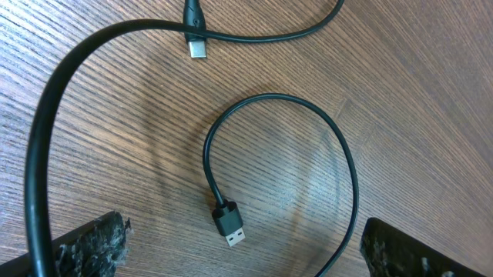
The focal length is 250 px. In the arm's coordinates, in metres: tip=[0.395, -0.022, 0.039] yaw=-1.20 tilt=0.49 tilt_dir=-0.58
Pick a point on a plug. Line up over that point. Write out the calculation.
Plug: pixel (226, 215)
Spot straight below the gripper: (210, 185)
Error right in the picture ≈ 0.008 m
Error up in the picture ≈ -0.018 m
Picture right, in the arm's axes = (cos(yaw), sin(yaw)) = (cos(-1.20), sin(-1.20)) = (0.362, -0.932)
Picture up, in the arm's axes = (-sin(yaw), cos(yaw)) = (0.932, 0.362)
Move = error right × picture right + error up × picture up = 0.008 × (0.362, -0.932) + (-0.018) × (0.932, 0.362) = (-0.014, -0.014) m
Goal = tip + move = (0.395, -0.022) + (-0.014, -0.014) = (0.381, -0.036) m
Length of the move = √((-0.014)² + (-0.014)²) = 0.01980 m
Lined up to begin with (within 0.02 m)? 0.01980 < 0.02, so yes
